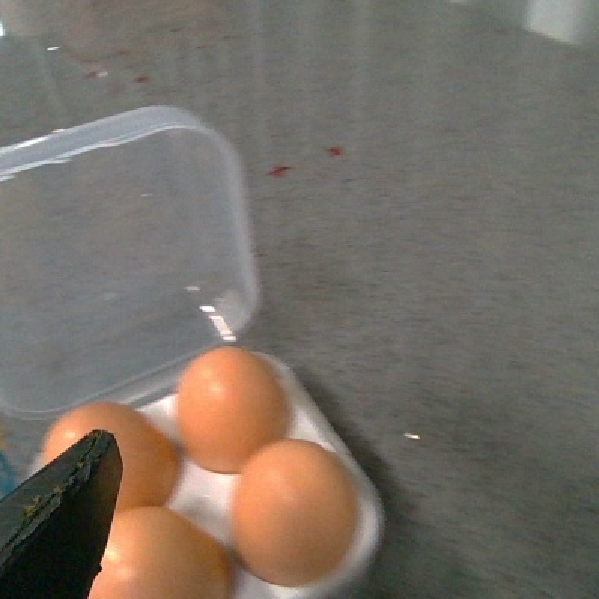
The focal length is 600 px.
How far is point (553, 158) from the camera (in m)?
0.415
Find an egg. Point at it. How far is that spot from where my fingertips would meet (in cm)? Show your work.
Where the fingertips would meet: at (352, 450), depth ≈ 10.0 cm
Egg: at (295, 495), depth ≈ 17.7 cm
Ahead = object depth − fingertip depth = 17.7 − 10.0 = 7.7 cm
Right of the fingertips ≈ -1.1 cm
Down from the fingertips ≈ 3.1 cm
Distance = √(ahead² + right² + down²) = √(7.7² + (-1.1)² + 3.1²) = 8.4 cm
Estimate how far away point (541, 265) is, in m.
0.333
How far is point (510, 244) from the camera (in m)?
0.348
